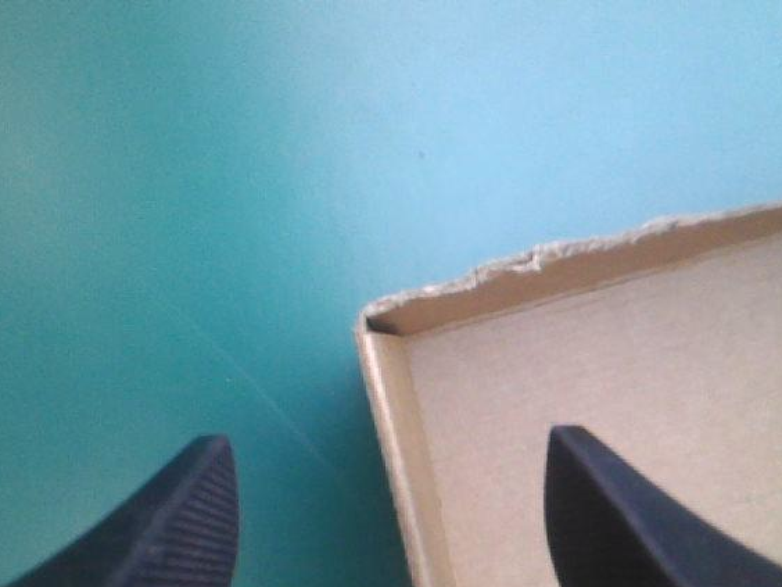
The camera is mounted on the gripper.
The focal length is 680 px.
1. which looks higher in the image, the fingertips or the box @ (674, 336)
The box @ (674, 336).
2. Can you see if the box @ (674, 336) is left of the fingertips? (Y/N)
N.
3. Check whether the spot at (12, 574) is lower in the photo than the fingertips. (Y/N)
Y.
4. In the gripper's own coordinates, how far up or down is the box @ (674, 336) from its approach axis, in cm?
down 3
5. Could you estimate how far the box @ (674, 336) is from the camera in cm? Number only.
26
